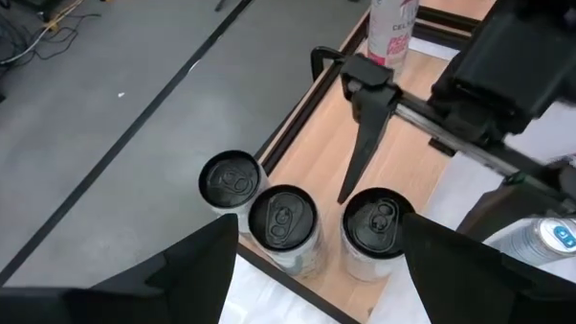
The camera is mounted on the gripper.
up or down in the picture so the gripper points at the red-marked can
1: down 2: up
2
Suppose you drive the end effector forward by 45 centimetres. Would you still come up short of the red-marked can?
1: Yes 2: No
2
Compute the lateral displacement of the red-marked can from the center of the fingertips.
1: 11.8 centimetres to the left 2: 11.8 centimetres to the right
2
